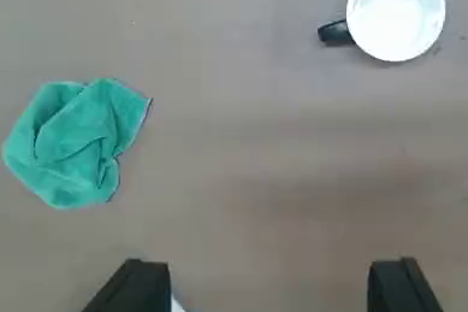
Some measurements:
Edge to edge, how wide is the green cloth at (x=61, y=147)? (in m) Digits only. 0.116
